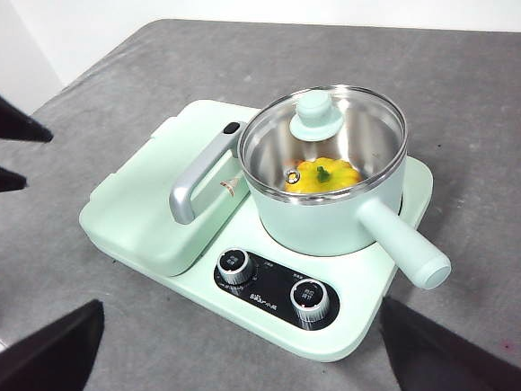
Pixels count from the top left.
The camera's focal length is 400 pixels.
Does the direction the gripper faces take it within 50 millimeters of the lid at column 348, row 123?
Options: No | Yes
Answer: No
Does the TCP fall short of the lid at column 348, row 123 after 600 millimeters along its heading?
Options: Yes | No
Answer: No
